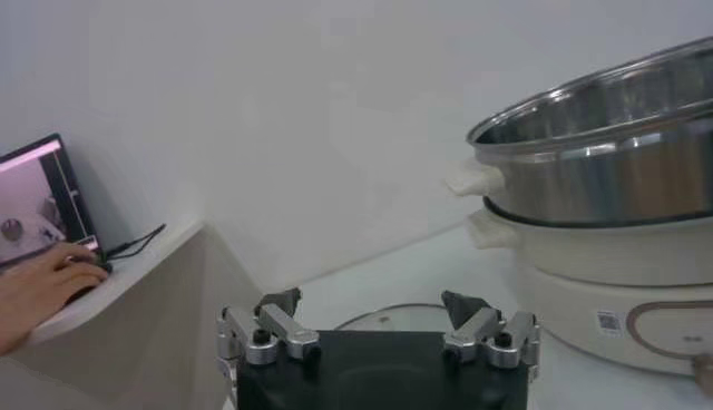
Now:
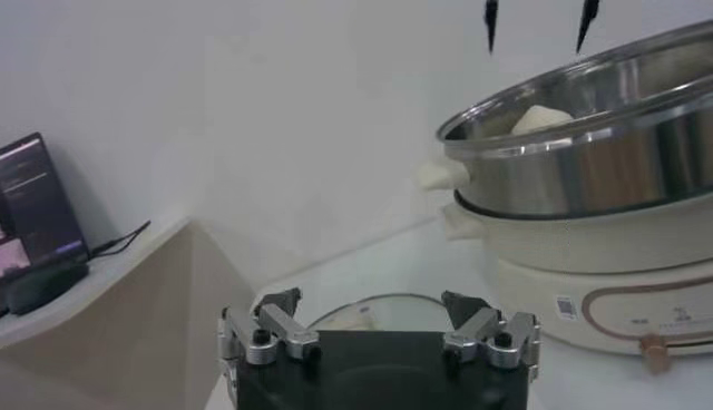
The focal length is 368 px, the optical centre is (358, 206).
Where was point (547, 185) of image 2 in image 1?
[591, 191]
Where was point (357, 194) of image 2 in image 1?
[374, 200]
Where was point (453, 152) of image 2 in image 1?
[485, 156]
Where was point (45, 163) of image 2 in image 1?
[63, 163]
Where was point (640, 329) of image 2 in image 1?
[692, 347]
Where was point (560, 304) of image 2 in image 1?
[602, 319]
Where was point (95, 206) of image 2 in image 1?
[111, 208]
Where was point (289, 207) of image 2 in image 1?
[305, 212]
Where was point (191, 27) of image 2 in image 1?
[211, 30]
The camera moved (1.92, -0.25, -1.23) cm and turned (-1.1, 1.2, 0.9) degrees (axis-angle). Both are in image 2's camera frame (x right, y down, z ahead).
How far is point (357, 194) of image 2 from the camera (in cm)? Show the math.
In image 1: (374, 200)
Lens distortion: small
With the camera's turn undone = (374, 200) rotated by (1.1, -1.2, -0.9) degrees = (366, 193)
Parallax in x = 366 - 357 = 9 px, too small to triangulate
Depth by eye ≈ 72.0 cm
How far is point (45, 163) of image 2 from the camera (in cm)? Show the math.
In image 1: (63, 163)
Lens distortion: small
With the camera's turn undone = (63, 163) rotated by (1.1, -1.2, -0.9) degrees = (49, 160)
Parallax in x = 49 - 45 = 4 px, too small to triangulate
Depth by eye ≈ 68.8 cm
